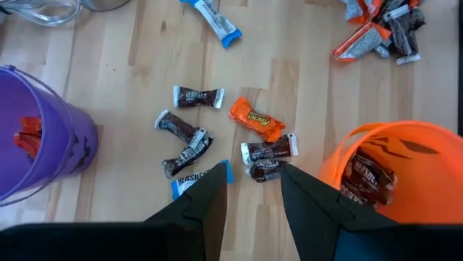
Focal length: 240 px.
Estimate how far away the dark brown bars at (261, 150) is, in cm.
34.3
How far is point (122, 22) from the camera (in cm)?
36.7
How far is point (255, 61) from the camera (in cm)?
35.3
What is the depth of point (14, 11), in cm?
34.5
